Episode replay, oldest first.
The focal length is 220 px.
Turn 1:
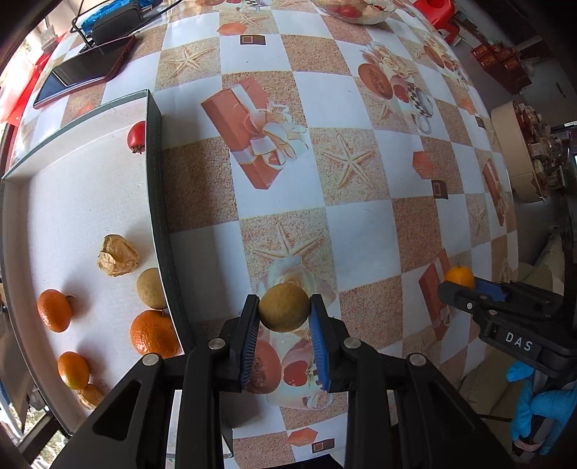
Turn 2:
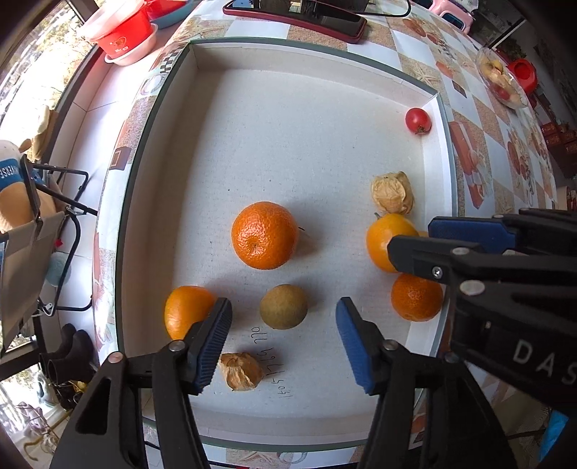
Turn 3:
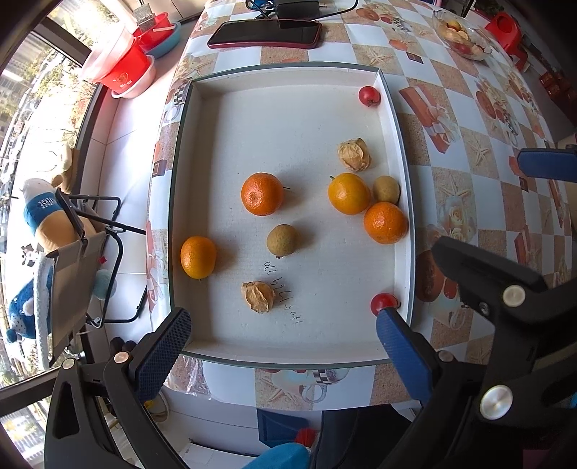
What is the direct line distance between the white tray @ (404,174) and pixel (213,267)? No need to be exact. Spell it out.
one hundred eighty-seven millimetres

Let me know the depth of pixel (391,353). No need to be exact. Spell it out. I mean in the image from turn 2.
sixty-eight millimetres

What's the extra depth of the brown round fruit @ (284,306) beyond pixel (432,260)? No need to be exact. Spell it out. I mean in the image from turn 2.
forty-one millimetres

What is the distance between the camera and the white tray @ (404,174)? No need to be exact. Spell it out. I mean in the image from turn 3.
one hundred sixty-three millimetres

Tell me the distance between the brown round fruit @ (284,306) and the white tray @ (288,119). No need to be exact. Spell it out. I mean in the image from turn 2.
one hundred twenty-five millimetres

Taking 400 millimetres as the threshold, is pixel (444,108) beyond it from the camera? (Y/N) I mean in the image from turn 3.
N

